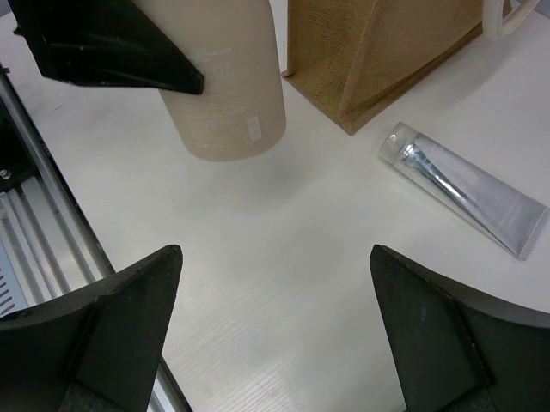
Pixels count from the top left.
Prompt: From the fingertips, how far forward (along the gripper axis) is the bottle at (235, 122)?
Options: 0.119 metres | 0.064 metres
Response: 0.119 metres

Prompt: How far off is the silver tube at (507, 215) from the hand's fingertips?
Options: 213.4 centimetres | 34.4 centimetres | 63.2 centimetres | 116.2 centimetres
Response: 34.4 centimetres

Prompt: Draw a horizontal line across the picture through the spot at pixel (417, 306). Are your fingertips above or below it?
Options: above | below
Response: above

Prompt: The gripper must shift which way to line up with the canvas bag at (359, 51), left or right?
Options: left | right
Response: right

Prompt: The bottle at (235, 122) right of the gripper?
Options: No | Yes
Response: No

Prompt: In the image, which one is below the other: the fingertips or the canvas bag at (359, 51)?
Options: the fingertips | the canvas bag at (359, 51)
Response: the fingertips

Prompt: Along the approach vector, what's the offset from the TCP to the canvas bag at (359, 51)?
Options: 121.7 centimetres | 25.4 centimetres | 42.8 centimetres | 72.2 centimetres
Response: 25.4 centimetres

